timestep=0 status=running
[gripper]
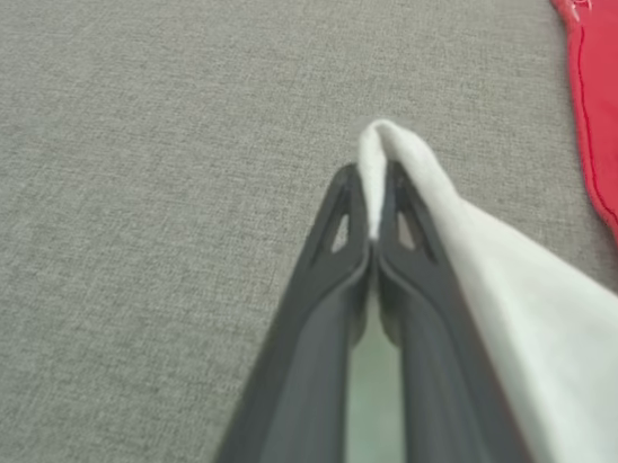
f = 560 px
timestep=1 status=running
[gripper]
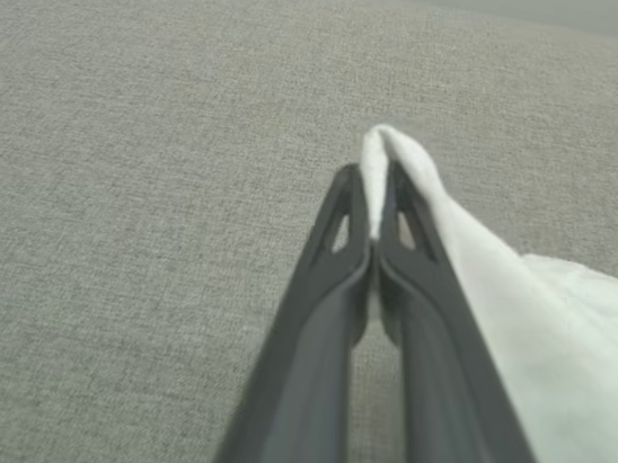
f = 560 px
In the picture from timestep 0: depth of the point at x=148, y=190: 20.2 centimetres
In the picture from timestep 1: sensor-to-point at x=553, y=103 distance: 27.2 centimetres
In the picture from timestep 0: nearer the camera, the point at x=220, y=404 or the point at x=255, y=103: The point at x=220, y=404
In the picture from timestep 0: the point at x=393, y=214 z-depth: 8.6 centimetres
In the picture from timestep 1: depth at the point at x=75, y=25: 29.5 centimetres
